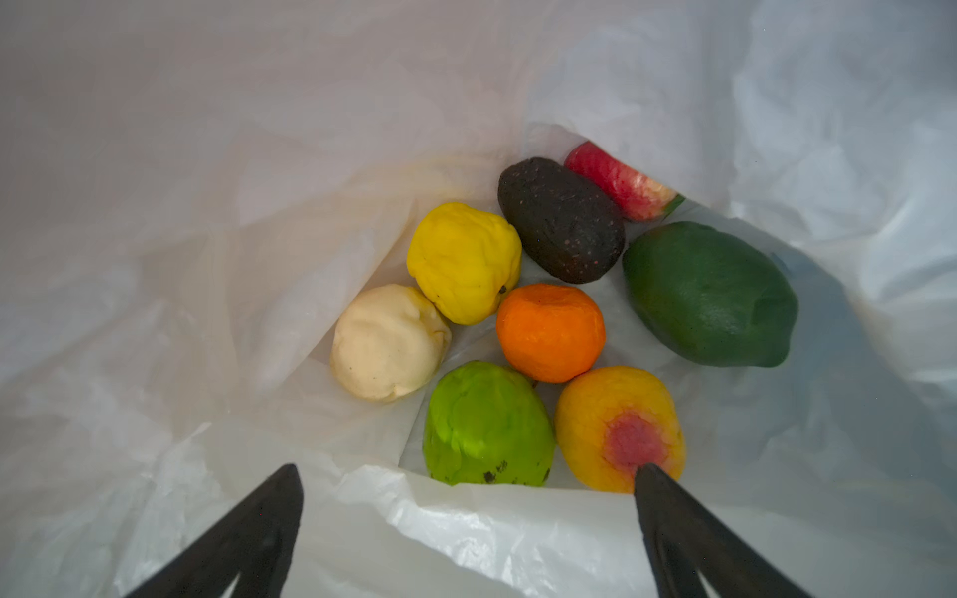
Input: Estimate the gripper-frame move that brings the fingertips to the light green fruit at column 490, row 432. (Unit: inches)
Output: Go 0.4in right, 1.9in down and 2.4in forward.
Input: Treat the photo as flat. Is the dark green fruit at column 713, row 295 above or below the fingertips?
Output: In the photo, the dark green fruit at column 713, row 295 is above the fingertips.
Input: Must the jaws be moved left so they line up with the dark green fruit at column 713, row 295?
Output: nope
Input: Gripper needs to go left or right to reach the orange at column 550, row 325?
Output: Looks like right.
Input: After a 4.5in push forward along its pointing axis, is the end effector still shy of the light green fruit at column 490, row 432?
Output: nope
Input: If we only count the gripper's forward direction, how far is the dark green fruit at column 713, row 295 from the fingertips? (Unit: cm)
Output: 8.9cm or so.
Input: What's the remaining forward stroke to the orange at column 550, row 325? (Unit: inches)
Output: 3.8in ahead.
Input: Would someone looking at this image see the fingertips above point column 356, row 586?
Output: Yep.
